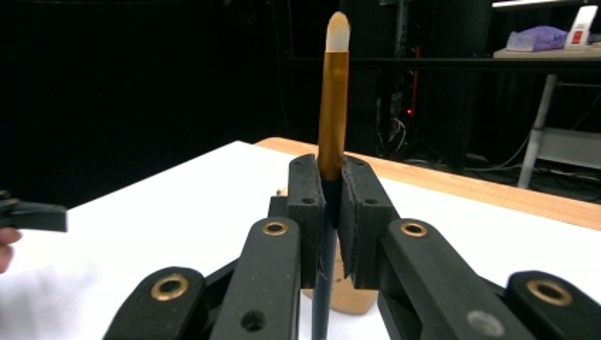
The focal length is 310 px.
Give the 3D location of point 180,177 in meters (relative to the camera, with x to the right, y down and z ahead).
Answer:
(-0.198, 0.014, 0.513)

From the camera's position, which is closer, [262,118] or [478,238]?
[478,238]

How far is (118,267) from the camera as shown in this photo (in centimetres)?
32.4

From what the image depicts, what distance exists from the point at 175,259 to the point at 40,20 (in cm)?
103.1

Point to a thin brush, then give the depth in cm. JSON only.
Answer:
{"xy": [333, 91], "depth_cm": 9.2}

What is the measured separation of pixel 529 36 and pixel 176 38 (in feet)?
4.047

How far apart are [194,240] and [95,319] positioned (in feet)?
0.383

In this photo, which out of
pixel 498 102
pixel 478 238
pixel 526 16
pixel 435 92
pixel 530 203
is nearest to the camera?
pixel 478 238

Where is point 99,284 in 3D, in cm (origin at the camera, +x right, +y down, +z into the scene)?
(-19.9, 11.4, 30.4)

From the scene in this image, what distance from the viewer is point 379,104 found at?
1746mm

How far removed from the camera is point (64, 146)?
3.357 ft

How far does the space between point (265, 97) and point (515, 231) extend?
1.373 metres

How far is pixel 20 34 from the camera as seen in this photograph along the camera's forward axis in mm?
896

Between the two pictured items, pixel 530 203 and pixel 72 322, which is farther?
pixel 530 203

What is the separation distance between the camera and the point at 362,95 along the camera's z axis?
1546 mm

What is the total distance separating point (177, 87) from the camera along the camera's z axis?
1.245 metres

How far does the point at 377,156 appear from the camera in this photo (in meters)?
1.781

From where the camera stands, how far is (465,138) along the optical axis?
155.1 centimetres
